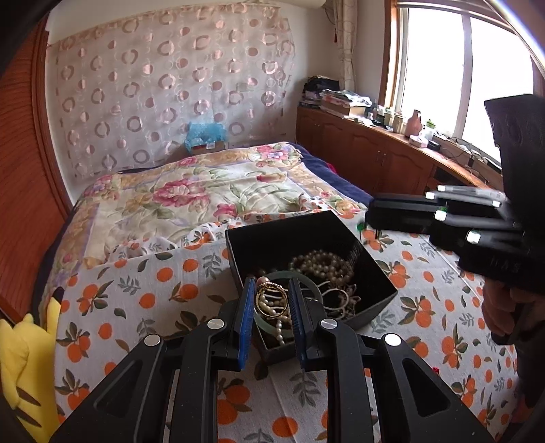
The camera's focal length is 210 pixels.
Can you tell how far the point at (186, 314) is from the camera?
0.19 m
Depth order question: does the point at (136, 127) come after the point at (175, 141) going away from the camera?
No
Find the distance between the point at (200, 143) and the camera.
1.63 m
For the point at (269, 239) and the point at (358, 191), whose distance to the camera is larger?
The point at (358, 191)
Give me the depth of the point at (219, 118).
1.69 m
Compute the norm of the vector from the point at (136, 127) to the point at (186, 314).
1.87 m
